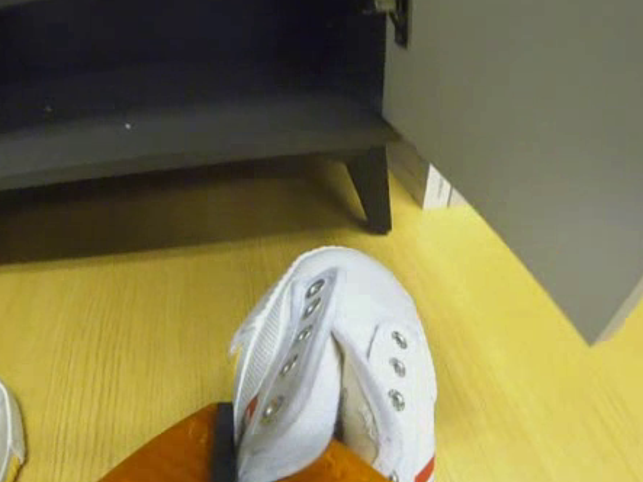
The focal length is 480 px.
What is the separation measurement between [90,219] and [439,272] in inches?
13.84

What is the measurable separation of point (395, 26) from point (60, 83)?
394 millimetres

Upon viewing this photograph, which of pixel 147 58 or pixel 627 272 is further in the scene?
pixel 147 58

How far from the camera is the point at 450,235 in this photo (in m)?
0.45

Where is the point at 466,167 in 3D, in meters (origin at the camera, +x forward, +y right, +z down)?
(0.261, 0.087, -0.046)

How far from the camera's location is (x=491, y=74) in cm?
21.4

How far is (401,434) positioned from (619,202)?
12.5 cm

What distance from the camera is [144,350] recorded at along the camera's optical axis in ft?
1.04

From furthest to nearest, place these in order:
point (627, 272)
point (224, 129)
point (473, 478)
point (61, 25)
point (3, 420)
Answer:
point (61, 25), point (224, 129), point (473, 478), point (3, 420), point (627, 272)

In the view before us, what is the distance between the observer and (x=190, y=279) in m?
0.39

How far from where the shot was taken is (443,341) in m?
0.34

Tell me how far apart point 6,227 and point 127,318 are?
21.9cm

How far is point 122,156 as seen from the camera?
1.022 ft

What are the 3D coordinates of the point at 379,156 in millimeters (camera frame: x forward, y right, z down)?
(401, 53, -83)

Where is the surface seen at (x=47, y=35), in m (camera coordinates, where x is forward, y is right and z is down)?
(0.466, -0.345, -0.301)

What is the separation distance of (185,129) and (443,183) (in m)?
0.27

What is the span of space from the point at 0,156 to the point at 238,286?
0.24 meters

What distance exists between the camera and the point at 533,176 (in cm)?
20.5

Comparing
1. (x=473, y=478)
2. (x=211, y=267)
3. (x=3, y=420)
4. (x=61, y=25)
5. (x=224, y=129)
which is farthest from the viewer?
(x=61, y=25)

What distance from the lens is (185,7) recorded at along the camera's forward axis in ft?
1.64

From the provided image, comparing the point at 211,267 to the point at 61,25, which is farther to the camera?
the point at 61,25

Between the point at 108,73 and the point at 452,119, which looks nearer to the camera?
the point at 452,119

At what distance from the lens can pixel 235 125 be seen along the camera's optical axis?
354 millimetres
